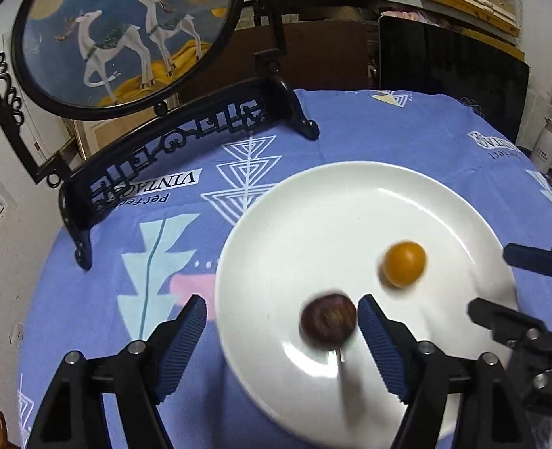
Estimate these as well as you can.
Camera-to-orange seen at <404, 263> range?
About 162 mm.
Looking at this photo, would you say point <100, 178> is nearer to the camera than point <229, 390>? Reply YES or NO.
NO.
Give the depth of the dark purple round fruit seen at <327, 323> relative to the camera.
About 148 mm.
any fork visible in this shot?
no, none visible
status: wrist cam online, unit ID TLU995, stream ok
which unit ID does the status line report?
The unit ID is TLU995.
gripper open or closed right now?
open
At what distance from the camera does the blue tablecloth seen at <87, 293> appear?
About 222 mm.
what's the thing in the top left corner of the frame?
It's an oval panel with white deer on it, in a dark ornate stand.
